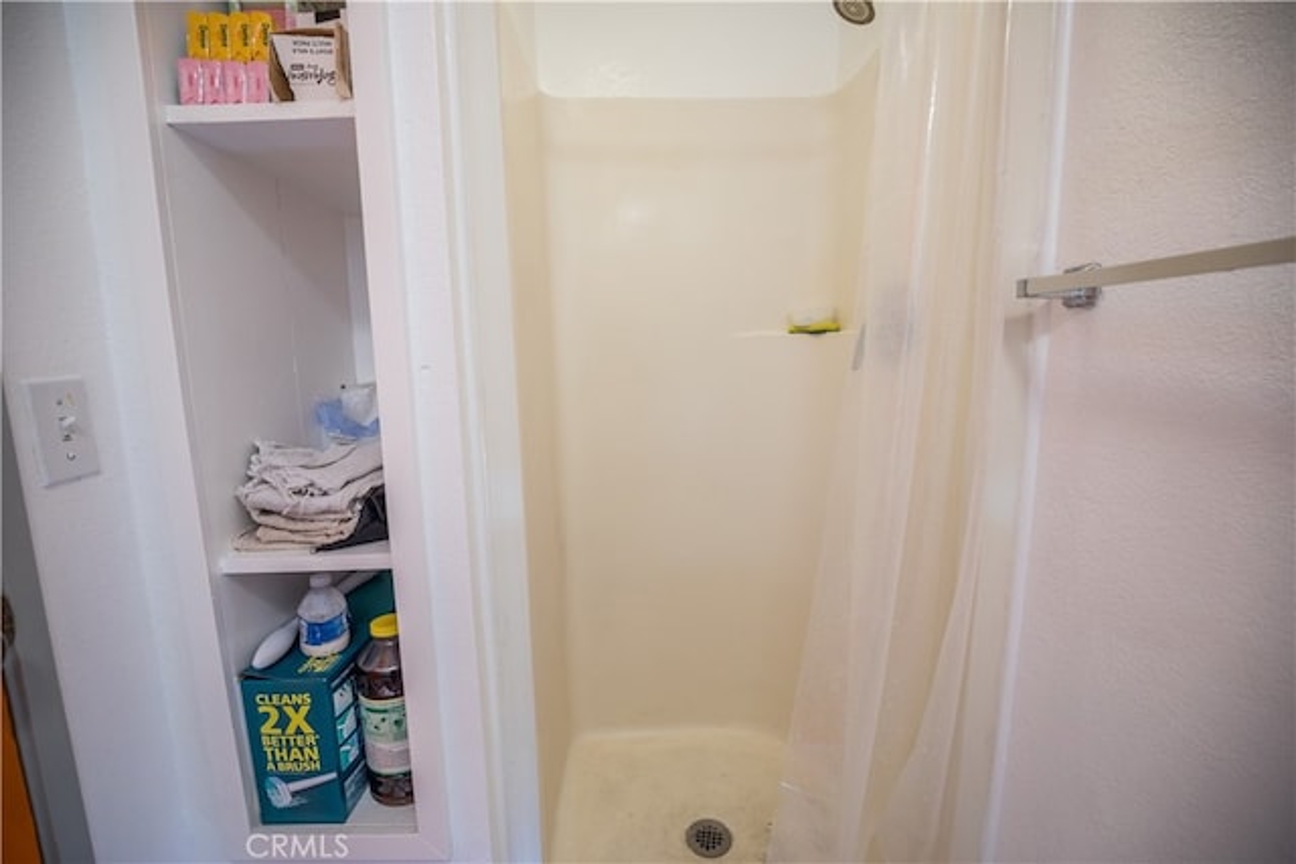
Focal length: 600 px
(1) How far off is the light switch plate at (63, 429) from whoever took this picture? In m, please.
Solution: 0.653
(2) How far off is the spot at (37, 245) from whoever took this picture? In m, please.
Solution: 0.645
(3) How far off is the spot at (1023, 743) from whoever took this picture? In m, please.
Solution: 0.870
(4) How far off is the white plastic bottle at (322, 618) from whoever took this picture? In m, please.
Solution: 0.803
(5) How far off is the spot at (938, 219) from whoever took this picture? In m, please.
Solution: 0.823
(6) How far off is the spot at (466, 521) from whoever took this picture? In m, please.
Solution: 0.726
